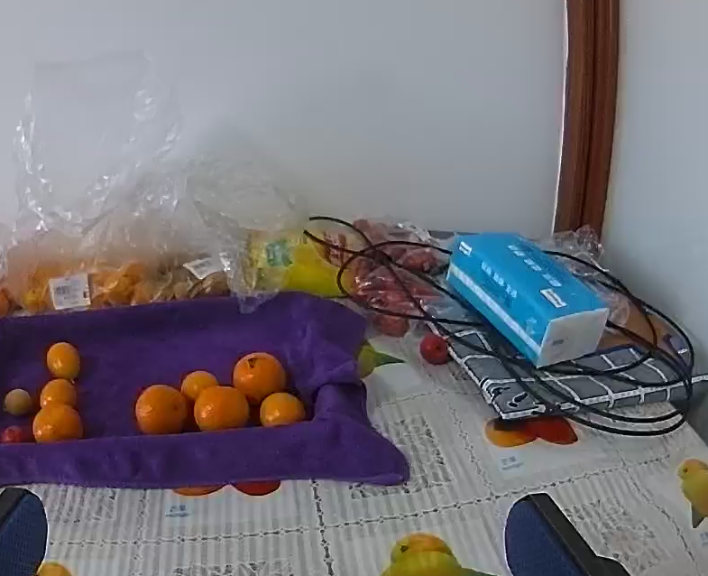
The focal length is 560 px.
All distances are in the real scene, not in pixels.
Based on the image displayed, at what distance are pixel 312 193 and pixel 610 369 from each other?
417 millimetres

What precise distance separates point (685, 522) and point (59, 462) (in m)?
0.47

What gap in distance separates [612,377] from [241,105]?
0.51 metres

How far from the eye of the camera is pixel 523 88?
2.281 ft

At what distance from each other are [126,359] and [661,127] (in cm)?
65.0

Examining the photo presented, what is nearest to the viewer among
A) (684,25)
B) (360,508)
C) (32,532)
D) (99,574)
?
(32,532)

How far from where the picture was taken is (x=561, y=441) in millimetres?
418

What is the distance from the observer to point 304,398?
44.1 cm

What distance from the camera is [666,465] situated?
390 millimetres

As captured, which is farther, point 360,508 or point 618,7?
point 618,7

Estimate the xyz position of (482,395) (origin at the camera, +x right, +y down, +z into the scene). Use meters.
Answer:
(0.113, 0.092, 0.472)

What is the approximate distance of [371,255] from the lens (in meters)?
0.62

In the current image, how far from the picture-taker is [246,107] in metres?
0.64

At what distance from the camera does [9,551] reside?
0.08 meters

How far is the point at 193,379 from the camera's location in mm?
436

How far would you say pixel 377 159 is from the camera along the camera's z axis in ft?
2.31

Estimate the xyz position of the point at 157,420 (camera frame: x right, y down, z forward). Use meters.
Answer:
(-0.147, 0.099, 0.393)

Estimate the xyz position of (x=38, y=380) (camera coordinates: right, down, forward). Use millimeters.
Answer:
(-300, 85, 467)

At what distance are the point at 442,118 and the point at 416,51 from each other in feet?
0.31

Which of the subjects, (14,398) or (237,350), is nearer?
(14,398)

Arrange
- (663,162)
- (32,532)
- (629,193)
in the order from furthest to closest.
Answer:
(629,193), (663,162), (32,532)

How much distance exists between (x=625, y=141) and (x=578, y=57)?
124 millimetres

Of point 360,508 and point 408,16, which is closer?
point 360,508
